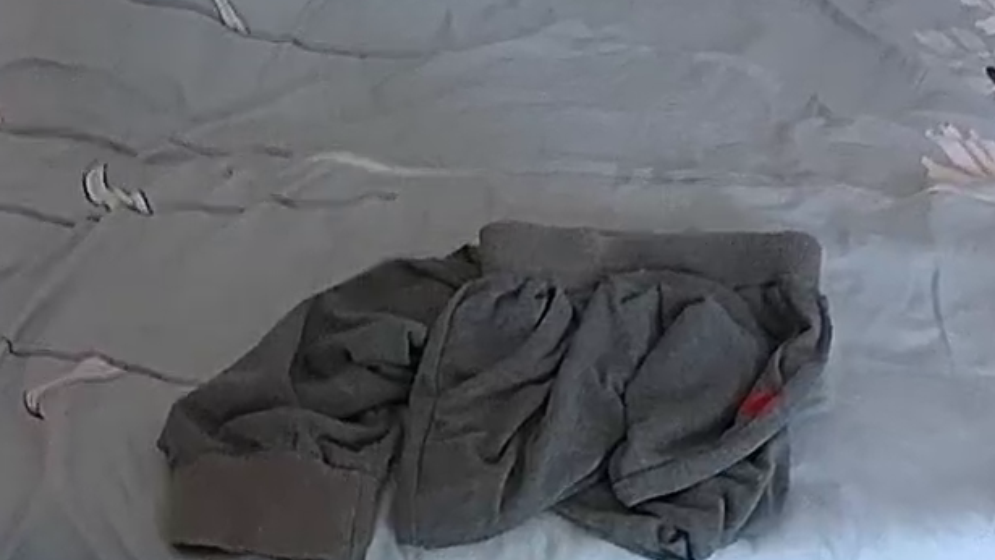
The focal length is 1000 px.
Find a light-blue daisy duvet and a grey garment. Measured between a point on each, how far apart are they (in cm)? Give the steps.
Light-blue daisy duvet: pixel (146, 49), depth ≈ 77.9 cm
Grey garment: pixel (596, 377), depth ≈ 53.1 cm
Offset in the image plane ≈ 43.0 cm
Depth offset = 77.9 - 53.1 = 24.8 cm
Straight-line distance = √(offset in the image plane² + depth offset²) = √(43.0² + 24.8²) = 49.6 cm
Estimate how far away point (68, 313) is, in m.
0.599
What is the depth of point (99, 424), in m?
0.541
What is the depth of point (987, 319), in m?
0.667
